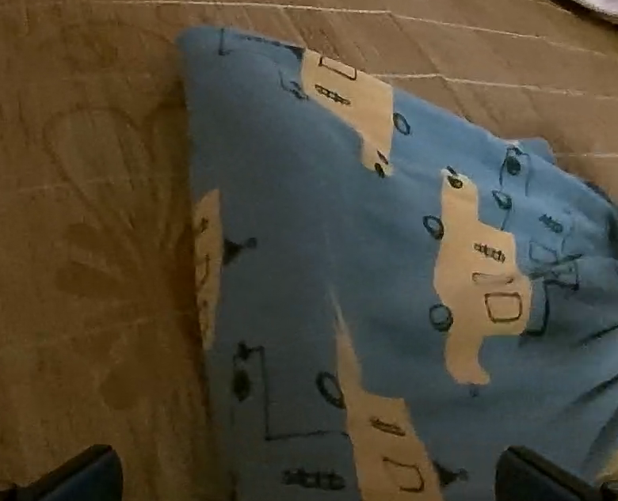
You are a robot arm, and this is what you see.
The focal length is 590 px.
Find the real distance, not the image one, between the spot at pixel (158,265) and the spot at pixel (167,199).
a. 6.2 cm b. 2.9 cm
b

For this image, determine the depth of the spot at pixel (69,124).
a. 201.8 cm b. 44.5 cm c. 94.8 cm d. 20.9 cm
d

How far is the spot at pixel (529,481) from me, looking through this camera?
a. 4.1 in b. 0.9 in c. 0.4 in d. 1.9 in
a

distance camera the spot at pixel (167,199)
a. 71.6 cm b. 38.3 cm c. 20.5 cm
c

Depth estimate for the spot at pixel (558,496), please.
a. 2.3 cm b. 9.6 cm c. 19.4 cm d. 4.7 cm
b

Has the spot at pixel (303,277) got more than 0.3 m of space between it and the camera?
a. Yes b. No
b

